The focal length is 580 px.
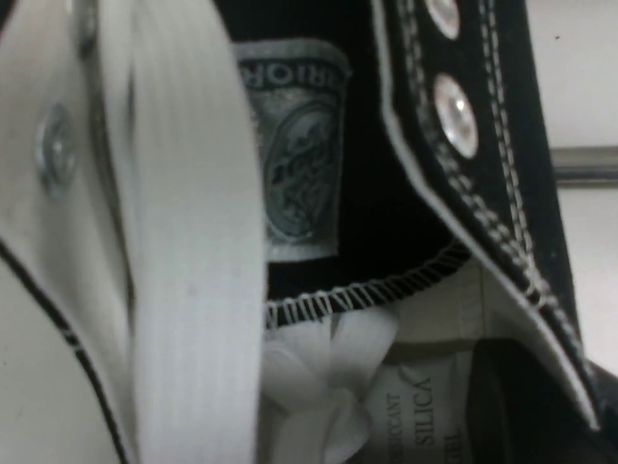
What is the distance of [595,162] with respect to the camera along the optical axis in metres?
0.22

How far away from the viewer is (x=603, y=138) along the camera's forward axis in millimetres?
220

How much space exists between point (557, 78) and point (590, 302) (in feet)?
0.27

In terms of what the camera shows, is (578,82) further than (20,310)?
No

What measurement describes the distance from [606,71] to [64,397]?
26.4 cm

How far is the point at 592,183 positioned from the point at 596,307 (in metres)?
0.04

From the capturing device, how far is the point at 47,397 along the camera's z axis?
0.27 metres

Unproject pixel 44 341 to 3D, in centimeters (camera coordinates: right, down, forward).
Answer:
(-12.7, 5.2, 27.3)

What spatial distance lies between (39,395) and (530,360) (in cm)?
24.0

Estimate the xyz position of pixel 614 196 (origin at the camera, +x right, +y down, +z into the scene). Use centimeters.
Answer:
(10.9, -1.3, 21.7)

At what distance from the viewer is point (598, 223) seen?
21.7 cm

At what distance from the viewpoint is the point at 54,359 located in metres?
0.27

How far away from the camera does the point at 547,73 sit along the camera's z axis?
22.7cm

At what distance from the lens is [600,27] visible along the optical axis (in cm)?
22.4

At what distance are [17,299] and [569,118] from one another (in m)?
0.26

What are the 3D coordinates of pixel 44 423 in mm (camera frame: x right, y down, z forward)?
(-124, 90, 267)

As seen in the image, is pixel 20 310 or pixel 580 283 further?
pixel 20 310

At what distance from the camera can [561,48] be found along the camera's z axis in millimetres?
227

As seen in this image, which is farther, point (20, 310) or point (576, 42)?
point (20, 310)

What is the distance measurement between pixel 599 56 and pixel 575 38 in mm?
11

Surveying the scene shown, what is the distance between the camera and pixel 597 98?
0.729 feet
